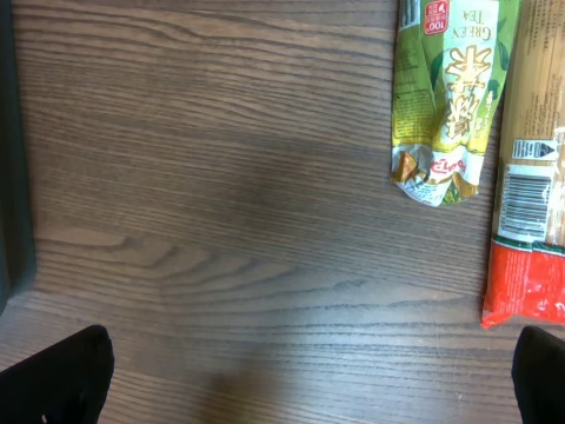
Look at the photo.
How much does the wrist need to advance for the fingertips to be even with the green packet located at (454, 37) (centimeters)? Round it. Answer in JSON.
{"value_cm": 14}
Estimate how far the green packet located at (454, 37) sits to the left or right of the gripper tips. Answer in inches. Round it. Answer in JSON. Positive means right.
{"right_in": 3}
